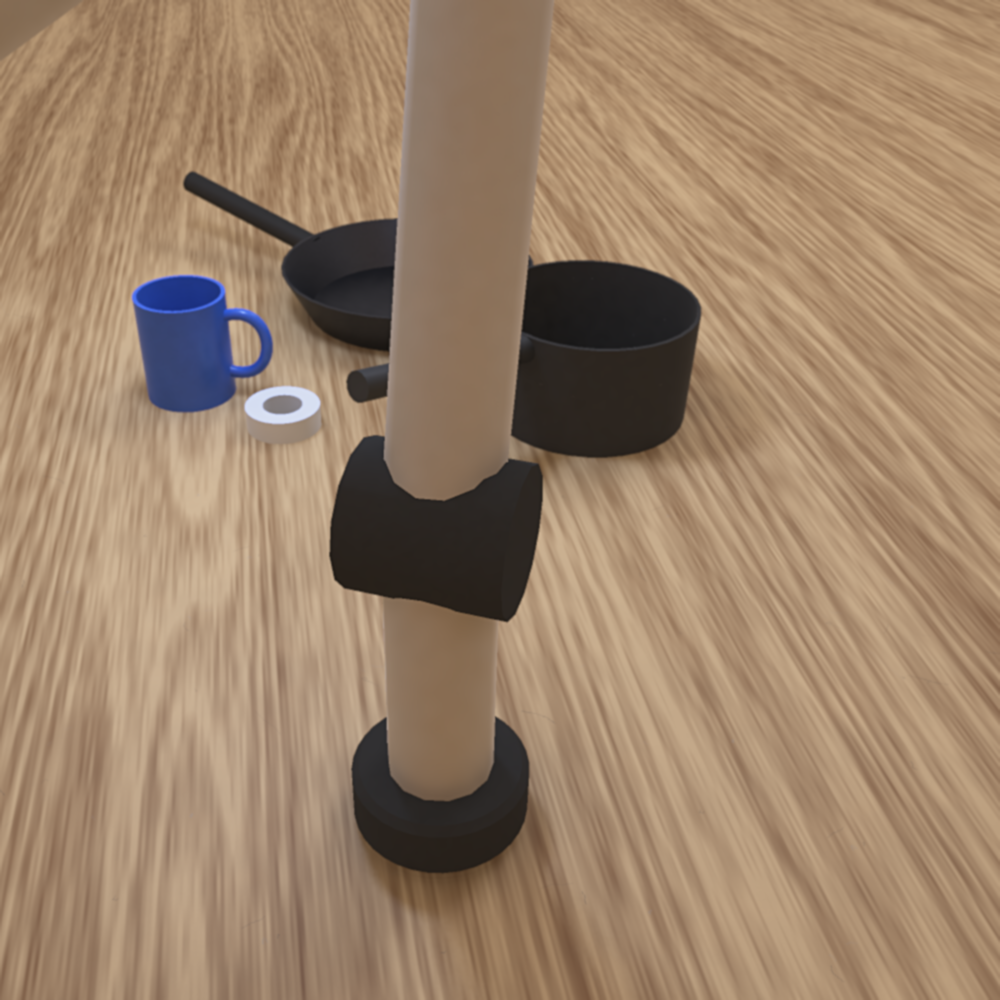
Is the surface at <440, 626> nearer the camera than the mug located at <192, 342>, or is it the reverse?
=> surface at <440, 626>
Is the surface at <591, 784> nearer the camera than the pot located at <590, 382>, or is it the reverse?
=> surface at <591, 784>
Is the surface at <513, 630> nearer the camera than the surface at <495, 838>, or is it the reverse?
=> surface at <495, 838>
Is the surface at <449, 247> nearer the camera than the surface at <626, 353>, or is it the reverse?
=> surface at <449, 247>
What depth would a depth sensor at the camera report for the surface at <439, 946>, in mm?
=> 540
